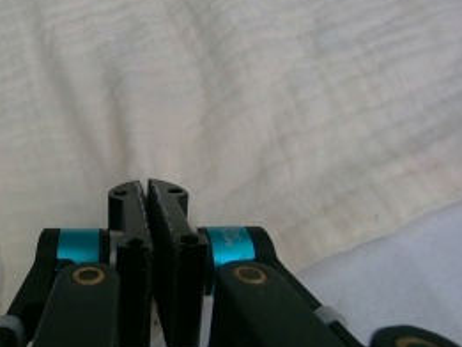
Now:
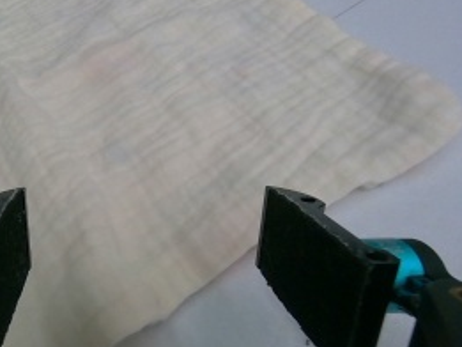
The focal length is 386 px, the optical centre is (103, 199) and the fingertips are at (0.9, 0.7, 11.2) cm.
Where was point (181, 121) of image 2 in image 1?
[421, 16]
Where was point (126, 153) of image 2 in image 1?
[345, 41]
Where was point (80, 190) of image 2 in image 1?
[285, 74]
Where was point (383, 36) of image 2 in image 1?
out of view
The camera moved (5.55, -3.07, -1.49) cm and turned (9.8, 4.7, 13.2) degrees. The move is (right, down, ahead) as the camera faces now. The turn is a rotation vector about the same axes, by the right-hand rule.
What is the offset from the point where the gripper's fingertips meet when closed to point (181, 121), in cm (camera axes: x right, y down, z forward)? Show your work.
In image 1: (421, 16)
Lens distortion: small
Without the rotation = (421, 16) rotated by (-9.8, -4.7, -13.2) degrees = (315, 44)
Disparity in x = 315 − 181 = 134 px
Pixels from centre = 315 − 103 = 212 px
Depth = (focal length × move right − pixels from centre × move ahead) ÷ disparity = (386 × 5.55 − 212 × (-1.49)) ÷ 134 = (2142.3 − (-315.88)) ÷ 134 = 2458.18 ÷ 134 = 18.3 cm
Right of the camera = (x − centre x) × depth ÷ focal length = (181 − 103) × 18.3 ÷ 386 = 3.7 cm
Down from the camera = (y − centre y) × depth ÷ focal length = (121 − 199) × 18.3 ÷ 386 = -3.7 cm
Offset = (right, down, depth) − fingertips = (3.7, -3.7, 18.3) − (0.9, 0.7, 11.2) = (2.8, -4.4, 7.1) cm
Would the fingertips close on that exact spot? no
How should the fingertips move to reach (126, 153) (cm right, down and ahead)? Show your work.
In image 1: (345, 41)
Lens distortion: small
Without the rotation = (345, 41) rotated by (-9.8, -4.7, -13.2) degrees = (260, 76)
Disparity in x = 260 − 126 = 134 px
Pixels from centre = 260 − 103 = 157 px
Depth = (focal length × move right − pixels from centre × move ahead) ÷ disparity = (386 × 5.55 − 157 × (-1.49)) ÷ 134 = (2142.3 − (-233.93)) ÷ 134 = 2376.23 ÷ 134 = 17.7 cm
Right of the camera = (x − centre x) × depth ÷ focal length = (126 − 103) × 17.7 ÷ 386 = 1.1 cm
Down from the camera = (y − centre y) × depth ÷ focal length = (153 − 199) × 17.7 ÷ 386 = -2.1 cm
Offset = (right, down, depth) − fingertips = (1.1, -2.1, 17.7) − (0.9, 0.7, 11.2) = (0.2, -2.8, 6.5) cm
Would the fingertips close on that exact spot? no
